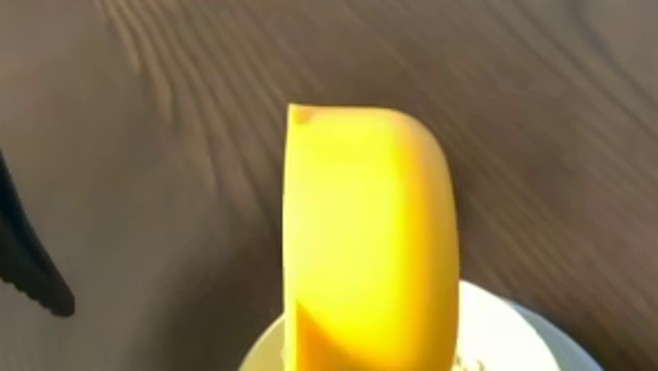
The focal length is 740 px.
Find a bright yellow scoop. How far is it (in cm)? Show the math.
Location: (369, 227)
Opposite edges: (286, 268), (457, 268)
Size in the image = 457 − 286 = 171 px
Physical size ≈ 2.8 cm
Depth = focal length × physical size ÷ size in the image = 740 × 2.8 ÷ 171 = 12.1 cm
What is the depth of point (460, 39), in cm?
43.6
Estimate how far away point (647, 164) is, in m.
0.353
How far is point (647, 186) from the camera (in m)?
0.347
